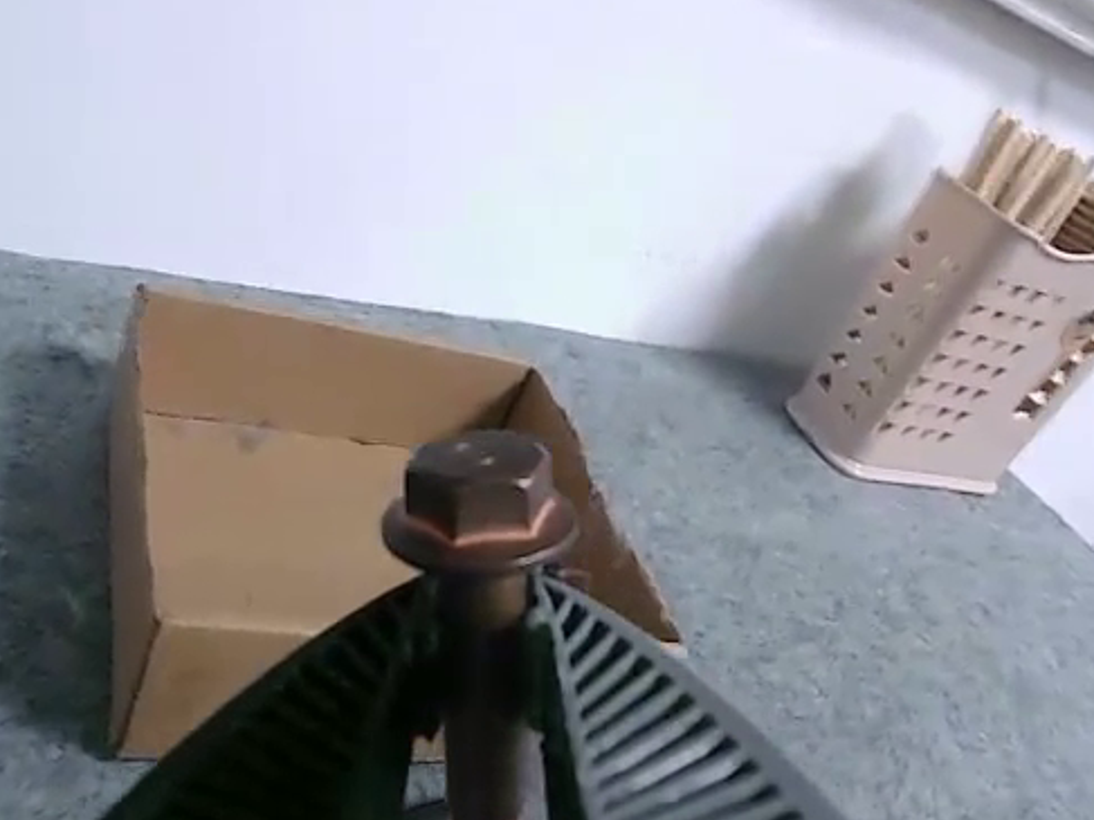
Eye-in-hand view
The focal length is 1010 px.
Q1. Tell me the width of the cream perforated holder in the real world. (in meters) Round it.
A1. The cream perforated holder is roughly 0.19 m across.

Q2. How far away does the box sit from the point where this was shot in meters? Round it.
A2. The box is at a depth of 0.39 m.

